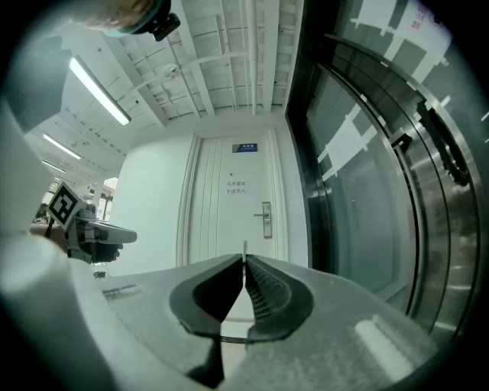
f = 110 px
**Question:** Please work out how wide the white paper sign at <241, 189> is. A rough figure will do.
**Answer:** 20 cm

